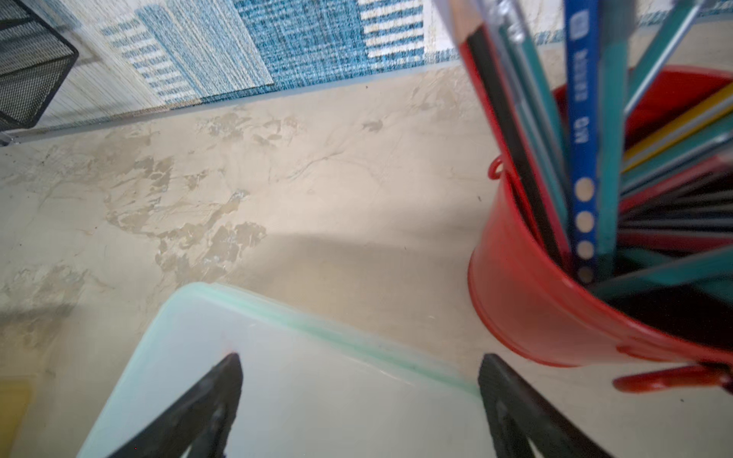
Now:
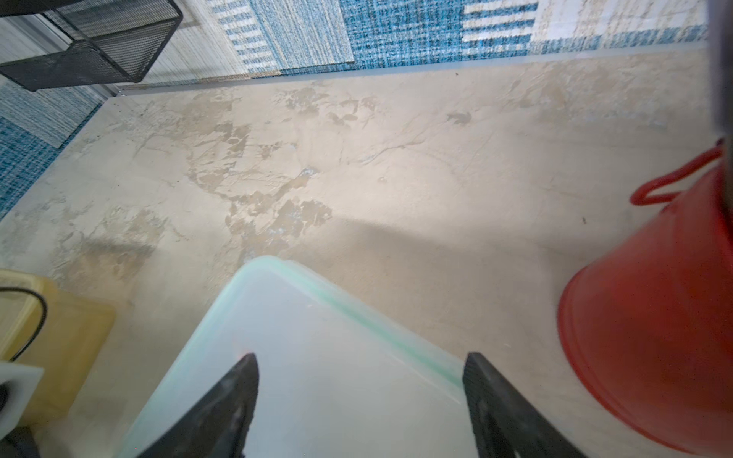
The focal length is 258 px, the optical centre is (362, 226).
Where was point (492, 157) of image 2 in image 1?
[403, 156]
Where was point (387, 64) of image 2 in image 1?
[306, 83]
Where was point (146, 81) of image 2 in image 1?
[44, 125]
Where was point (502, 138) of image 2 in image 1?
[410, 139]
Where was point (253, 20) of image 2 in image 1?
[161, 51]
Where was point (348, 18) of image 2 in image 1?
[259, 44]
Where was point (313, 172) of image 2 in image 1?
[243, 195]
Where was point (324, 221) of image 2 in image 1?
[259, 240]
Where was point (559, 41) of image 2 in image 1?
[447, 51]
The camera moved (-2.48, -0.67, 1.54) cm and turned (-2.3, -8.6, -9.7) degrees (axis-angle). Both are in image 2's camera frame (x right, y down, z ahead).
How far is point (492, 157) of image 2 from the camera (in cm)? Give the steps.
In image 1: (403, 156)
Lens distortion: small
Corrected for the turn = (403, 156) rotated by (2.3, 8.6, 9.7) degrees = (457, 153)
Parallax in x = 457 − 492 = -35 px
Pixels from centre = 457 − 362 = 95 px
Depth = (focal length × move right − pixels from centre × move ahead) ÷ parallax = (258 × (-2.48) − 95 × 1.54) ÷ (-35) = (-639.84 − 146.3) ÷ (-35) = -786.14 ÷ (-35) = 22.5 cm
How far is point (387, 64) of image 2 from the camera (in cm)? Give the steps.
In image 1: (306, 83)
Lens distortion: small, but non-square pixels can throw off triangulation
Depth by eye ≈ 34.8 cm
